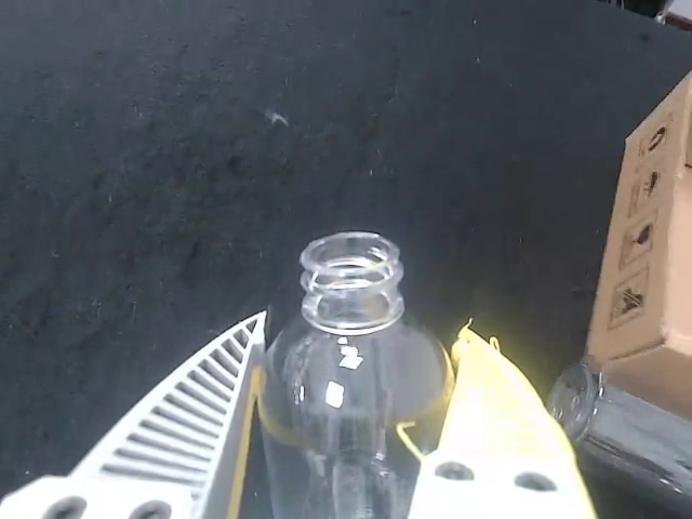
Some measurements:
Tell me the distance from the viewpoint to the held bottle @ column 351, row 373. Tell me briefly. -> Along the camera's viewing axis, the held bottle @ column 351, row 373 is 108 millimeters out.
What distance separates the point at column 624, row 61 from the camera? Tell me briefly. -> The camera is separated from the point at column 624, row 61 by 331 millimeters.
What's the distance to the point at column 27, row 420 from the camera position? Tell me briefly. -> In this image, the depth of the point at column 27, row 420 is roughly 194 millimeters.
